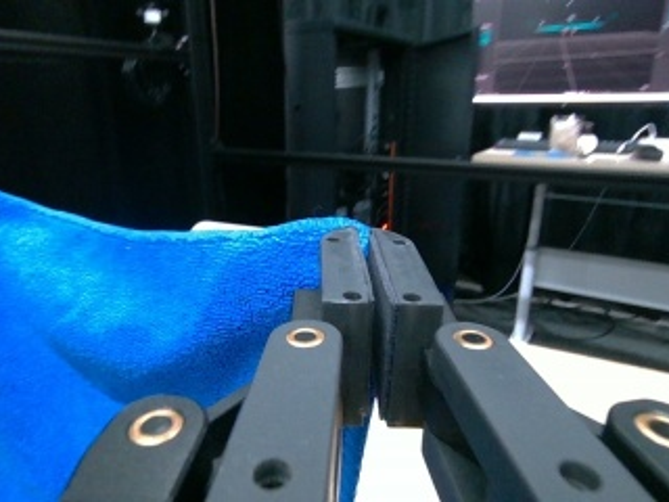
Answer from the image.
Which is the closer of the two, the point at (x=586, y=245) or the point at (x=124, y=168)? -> point at (x=124, y=168)
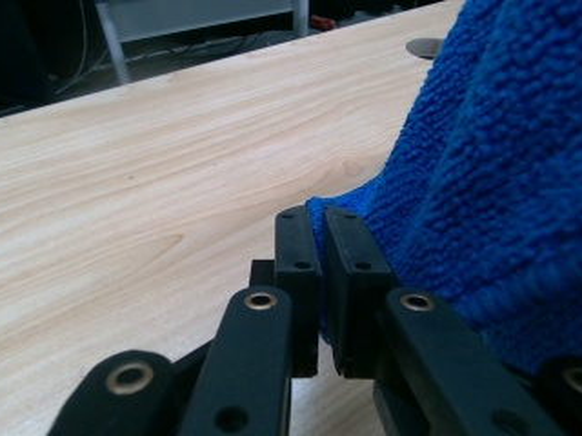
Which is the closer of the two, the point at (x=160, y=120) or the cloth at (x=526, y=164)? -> cloth at (x=526, y=164)
